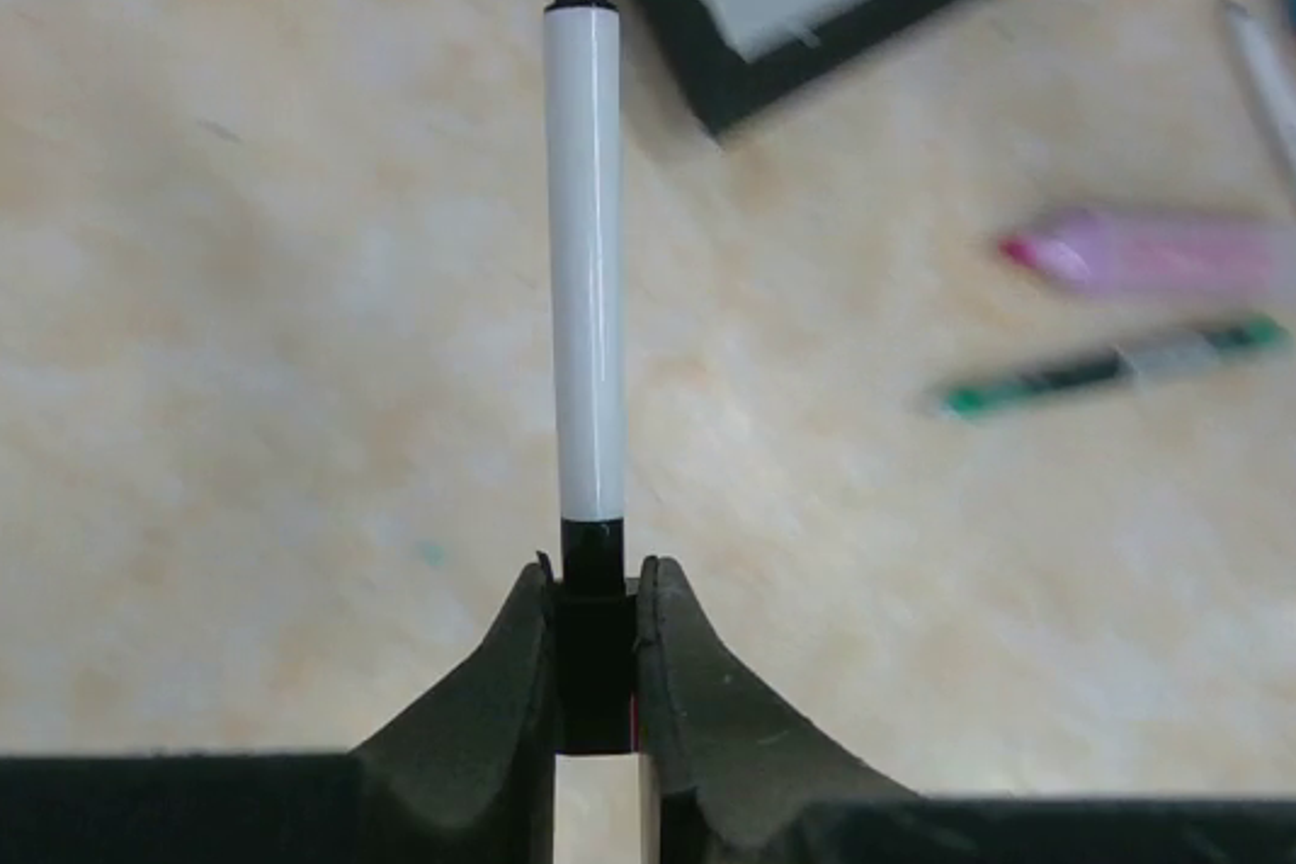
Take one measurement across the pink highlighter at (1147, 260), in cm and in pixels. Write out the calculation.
Real size ≈ 2.1 cm
Edge pixels: (1147, 291), (1148, 213)
Apparent size = √((1148 − 1147)² + (291 − 213)²) = 78 px
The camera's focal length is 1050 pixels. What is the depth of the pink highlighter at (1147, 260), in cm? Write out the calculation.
Distance = focal length × real size / apparent size = 1050 × 2.1 / 78 = 28.3 cm
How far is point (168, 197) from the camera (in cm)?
22.6
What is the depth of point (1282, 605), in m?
0.320
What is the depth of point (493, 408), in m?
0.248
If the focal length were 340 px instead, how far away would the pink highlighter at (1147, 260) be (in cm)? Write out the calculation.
Distance = focal length × real size / apparent size = 340 × 2.1 / 78 = 9.2 cm
